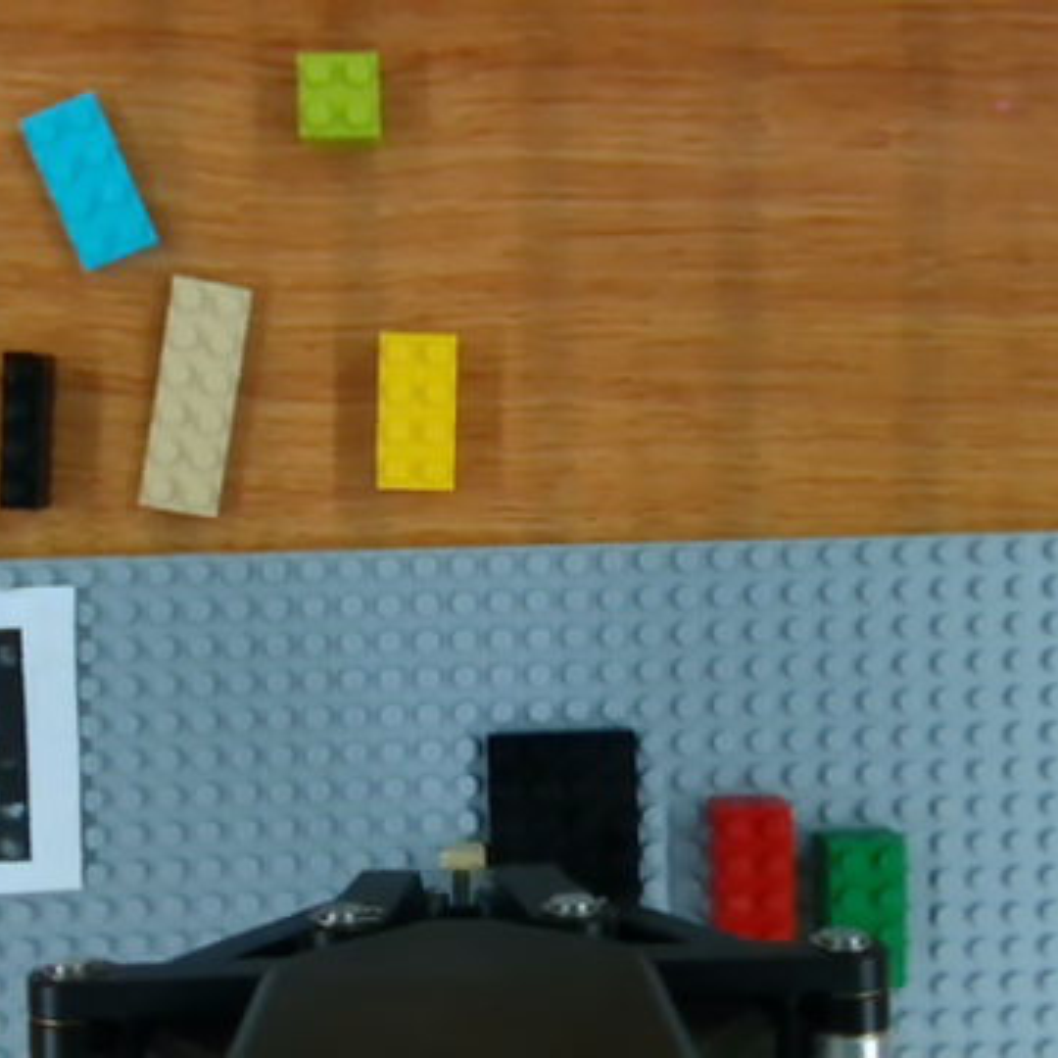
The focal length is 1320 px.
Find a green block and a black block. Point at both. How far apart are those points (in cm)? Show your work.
Green block: pixel (342, 98), depth ≈ 26.4 cm
Black block: pixel (562, 774), depth ≈ 28.1 cm
Gap across the image ≈ 14.4 cm
Depth gap = 28.1 − 26.4 = 1.7 cm
Distance = √(gap across the image² + depth gap²) = √(14.4² + 1.7²) = 14.5 cm
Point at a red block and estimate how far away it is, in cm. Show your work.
Location: (753, 824)
Opposite edges: (712, 869), (794, 869)
Apparent span = 794 − 712 = 82 px
True span ≈ 1.7 cm
Depth = focal length × true span / apparent span = 1320 × 1.7 / 82 = 27.4 cm
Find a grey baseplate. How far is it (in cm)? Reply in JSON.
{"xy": [915, 686], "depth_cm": 28.8}
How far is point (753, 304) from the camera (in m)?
0.280
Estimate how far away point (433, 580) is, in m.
0.282
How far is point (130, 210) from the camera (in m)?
0.271
